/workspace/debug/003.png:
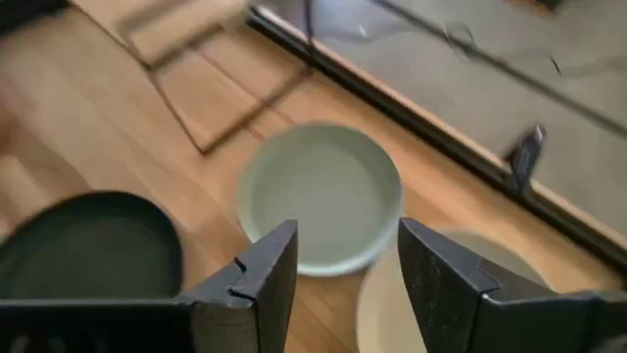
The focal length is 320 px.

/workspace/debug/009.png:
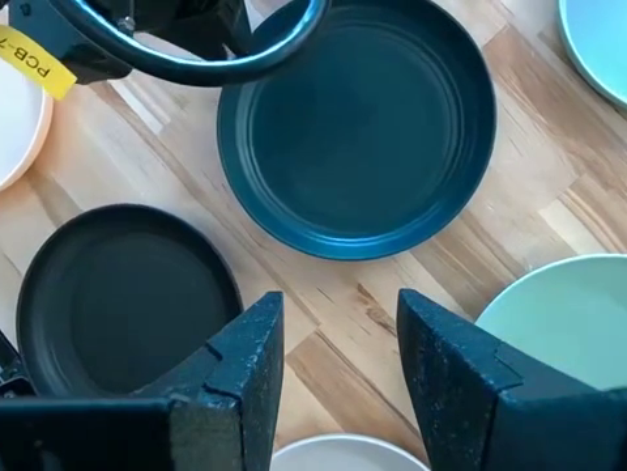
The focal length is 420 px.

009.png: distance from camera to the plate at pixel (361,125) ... 32.5 cm
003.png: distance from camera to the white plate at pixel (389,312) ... 31.6 cm
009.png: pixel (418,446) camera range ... 32.8 cm
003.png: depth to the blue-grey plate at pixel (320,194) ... 37.4 cm
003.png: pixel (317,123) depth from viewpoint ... 40.1 cm
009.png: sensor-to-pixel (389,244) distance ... 30.4 cm
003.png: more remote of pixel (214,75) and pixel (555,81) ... pixel (555,81)
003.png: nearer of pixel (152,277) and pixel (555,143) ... pixel (152,277)
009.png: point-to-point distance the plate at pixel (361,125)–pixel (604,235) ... 19.4 cm
